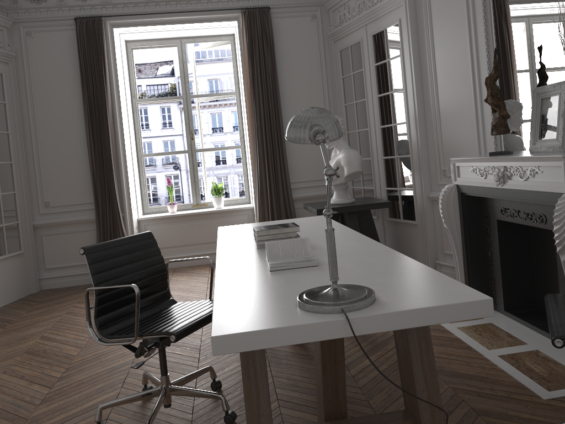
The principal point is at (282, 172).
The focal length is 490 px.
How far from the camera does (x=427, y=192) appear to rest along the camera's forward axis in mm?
4662

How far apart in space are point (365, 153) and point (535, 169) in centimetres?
284

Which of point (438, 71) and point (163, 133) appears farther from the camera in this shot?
point (163, 133)

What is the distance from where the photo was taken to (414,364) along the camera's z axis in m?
1.86

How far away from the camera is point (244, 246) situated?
117 inches

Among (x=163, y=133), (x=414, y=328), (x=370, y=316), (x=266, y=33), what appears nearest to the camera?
(x=370, y=316)

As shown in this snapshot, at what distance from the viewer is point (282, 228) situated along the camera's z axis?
287cm

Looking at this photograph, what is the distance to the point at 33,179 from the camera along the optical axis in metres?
5.73

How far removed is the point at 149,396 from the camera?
2.46 meters

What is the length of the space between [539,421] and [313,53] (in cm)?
480

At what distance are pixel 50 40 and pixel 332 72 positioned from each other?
133 inches

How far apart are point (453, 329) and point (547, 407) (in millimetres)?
1046

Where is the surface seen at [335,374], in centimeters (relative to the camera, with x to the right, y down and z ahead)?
(21, 80, 193)

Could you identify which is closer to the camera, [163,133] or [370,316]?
[370,316]

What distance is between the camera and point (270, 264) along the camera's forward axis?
2.26m

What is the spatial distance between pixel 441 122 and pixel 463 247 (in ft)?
4.15

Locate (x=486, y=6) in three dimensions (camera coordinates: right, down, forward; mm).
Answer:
(1566, -1270, 3746)

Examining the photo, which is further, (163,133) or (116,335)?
(163,133)

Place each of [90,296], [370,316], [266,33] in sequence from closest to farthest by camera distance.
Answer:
1. [370,316]
2. [90,296]
3. [266,33]

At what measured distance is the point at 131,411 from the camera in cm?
260

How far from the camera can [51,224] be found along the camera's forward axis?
225 inches

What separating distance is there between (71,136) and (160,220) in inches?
58.3

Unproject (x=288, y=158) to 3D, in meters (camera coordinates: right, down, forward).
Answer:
(0.07, -0.17, 6.10)
